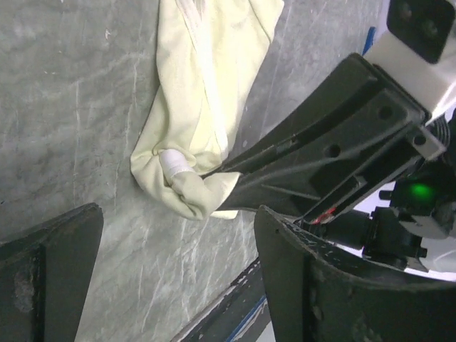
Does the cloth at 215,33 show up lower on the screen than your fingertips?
no
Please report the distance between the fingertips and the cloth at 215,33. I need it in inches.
4.3 inches
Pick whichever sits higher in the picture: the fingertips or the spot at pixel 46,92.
the spot at pixel 46,92
